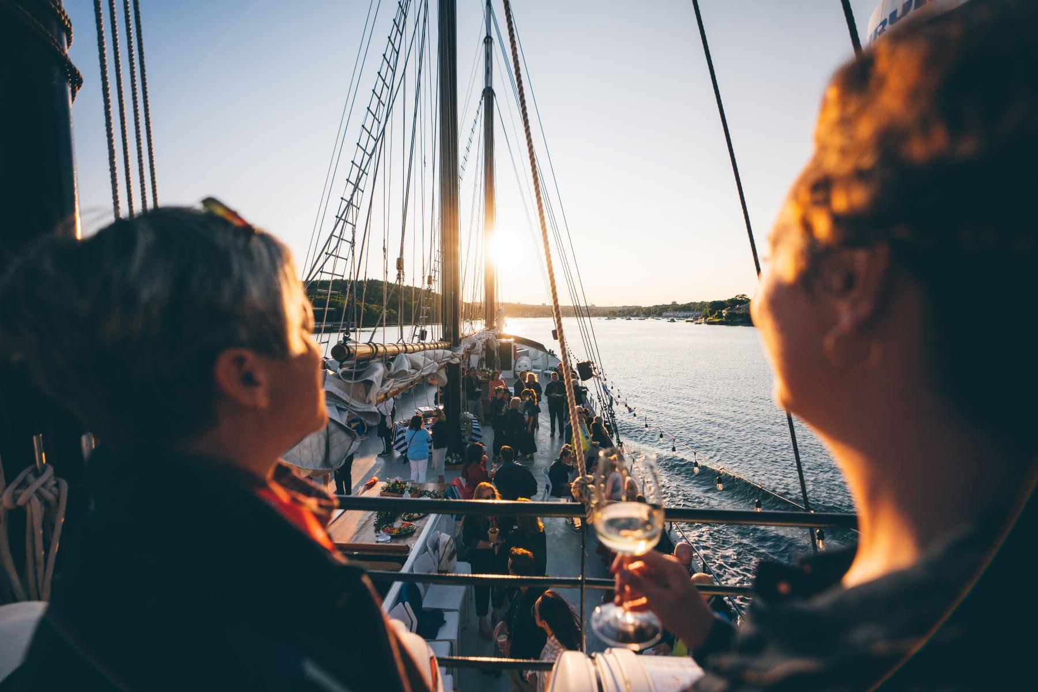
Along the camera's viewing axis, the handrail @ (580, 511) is 104.2 cm out.
